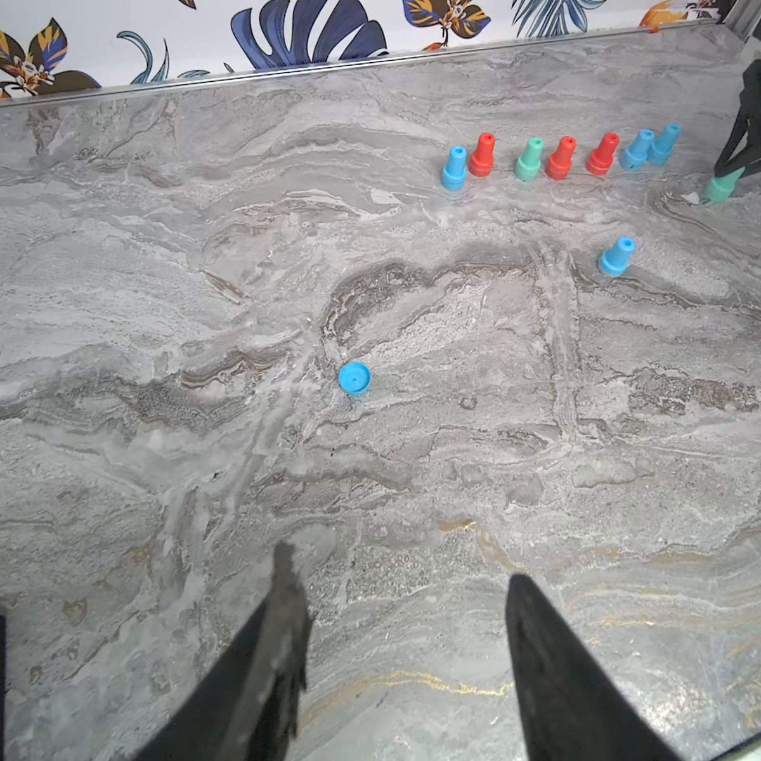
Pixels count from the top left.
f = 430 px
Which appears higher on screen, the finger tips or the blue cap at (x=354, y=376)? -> In the 2D image, the blue cap at (x=354, y=376) appears higher than the finger tips.
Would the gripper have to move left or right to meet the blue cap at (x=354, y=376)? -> left
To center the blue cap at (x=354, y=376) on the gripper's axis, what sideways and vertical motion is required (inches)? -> It's 1.7 inches to the left and 3.3 inches down in the gripper's frame.
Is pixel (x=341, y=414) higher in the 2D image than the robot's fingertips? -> Yes.
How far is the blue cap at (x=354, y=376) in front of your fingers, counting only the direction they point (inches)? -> Estimated 9.7 inches.
